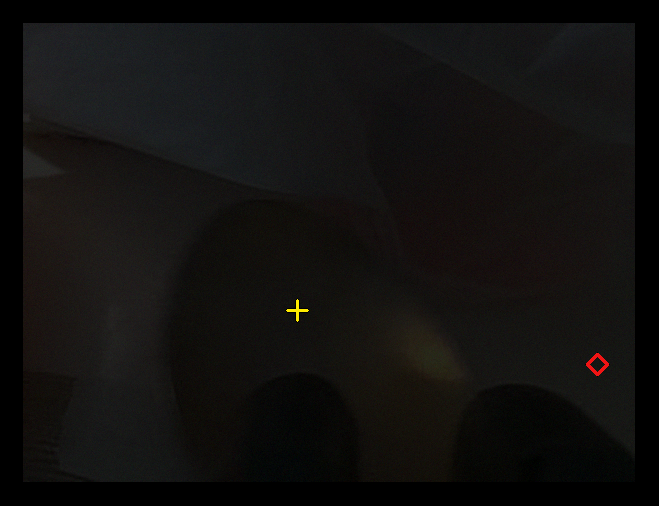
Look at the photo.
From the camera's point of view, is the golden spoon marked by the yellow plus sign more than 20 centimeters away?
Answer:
No
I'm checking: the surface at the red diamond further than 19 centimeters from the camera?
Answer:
No
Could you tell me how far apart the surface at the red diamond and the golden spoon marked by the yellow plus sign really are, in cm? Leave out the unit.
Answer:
4.7
